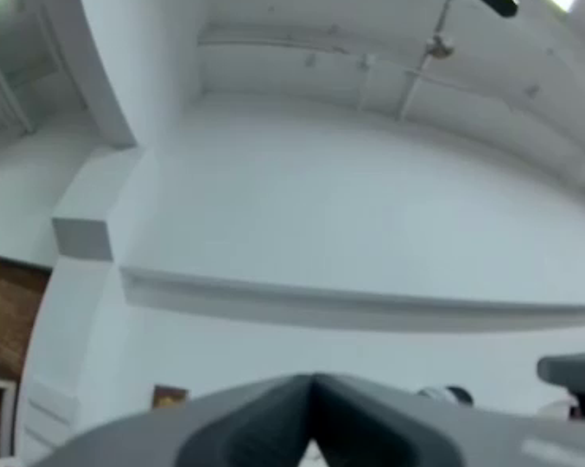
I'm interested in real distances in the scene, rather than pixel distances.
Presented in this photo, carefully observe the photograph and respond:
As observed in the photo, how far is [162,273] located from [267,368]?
66.8cm

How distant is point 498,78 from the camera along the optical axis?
1386 millimetres

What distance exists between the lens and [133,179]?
114.8cm

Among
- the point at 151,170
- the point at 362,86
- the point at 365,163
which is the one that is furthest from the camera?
the point at 362,86

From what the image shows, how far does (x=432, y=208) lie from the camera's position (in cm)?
134.9

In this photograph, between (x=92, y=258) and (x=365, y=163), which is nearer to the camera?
(x=92, y=258)

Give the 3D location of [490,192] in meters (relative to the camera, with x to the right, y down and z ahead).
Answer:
(1.517, -0.351, 1.505)

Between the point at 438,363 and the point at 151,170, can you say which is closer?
the point at 438,363

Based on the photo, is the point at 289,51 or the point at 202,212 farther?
the point at 289,51

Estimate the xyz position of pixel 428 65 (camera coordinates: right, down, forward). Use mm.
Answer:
(1016, -1321, 1490)

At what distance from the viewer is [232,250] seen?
111.7cm

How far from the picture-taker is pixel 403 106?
179.3 centimetres

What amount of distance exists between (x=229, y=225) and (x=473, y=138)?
7.755ft

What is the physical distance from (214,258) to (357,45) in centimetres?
183.5

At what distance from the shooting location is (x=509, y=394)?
0.867 m

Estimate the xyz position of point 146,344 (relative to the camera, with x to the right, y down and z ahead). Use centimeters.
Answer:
(-72.2, 52.7, 100.3)

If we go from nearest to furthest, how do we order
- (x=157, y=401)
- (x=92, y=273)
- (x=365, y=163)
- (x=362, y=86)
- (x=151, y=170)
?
(x=157, y=401)
(x=92, y=273)
(x=151, y=170)
(x=365, y=163)
(x=362, y=86)

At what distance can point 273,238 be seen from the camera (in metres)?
1.167

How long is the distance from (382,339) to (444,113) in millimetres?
1986

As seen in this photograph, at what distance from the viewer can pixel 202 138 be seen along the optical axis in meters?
1.587

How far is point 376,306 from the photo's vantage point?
116.1cm

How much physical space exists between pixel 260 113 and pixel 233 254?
4.087 ft

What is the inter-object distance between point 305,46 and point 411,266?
173.8 centimetres
